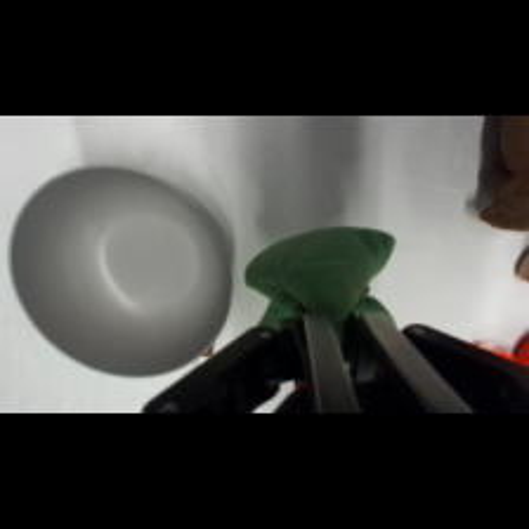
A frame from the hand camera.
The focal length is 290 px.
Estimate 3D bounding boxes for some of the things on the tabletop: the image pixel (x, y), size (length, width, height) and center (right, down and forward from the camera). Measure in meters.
- gray bowl: [123, 272]; [0.168, 0.160, 0.057]; [-0.115, 0.009, 0.255] m

